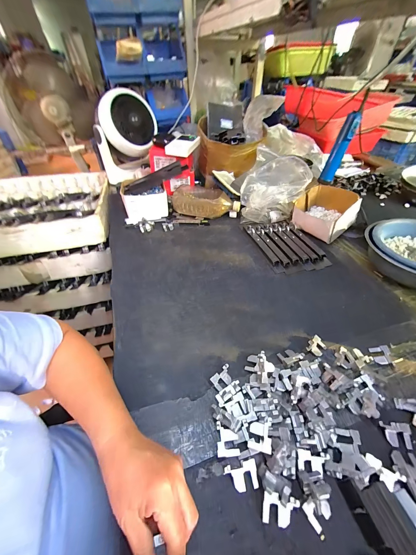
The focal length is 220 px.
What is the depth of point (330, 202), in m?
0.579
